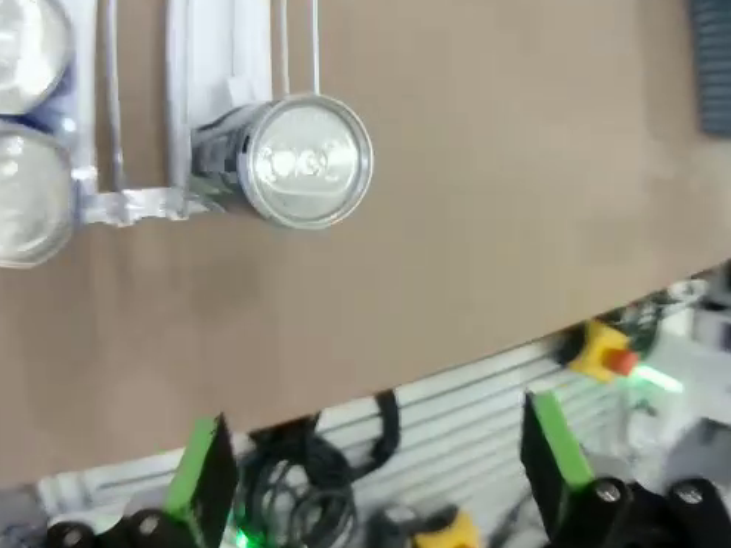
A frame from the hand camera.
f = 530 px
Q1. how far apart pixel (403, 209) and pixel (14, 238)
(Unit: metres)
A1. 0.293 m

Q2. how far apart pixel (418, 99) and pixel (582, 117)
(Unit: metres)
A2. 0.203 m

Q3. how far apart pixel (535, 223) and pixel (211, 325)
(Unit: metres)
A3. 0.305 m

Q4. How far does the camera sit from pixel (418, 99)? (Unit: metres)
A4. 0.398 m

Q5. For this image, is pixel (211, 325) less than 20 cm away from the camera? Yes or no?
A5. no

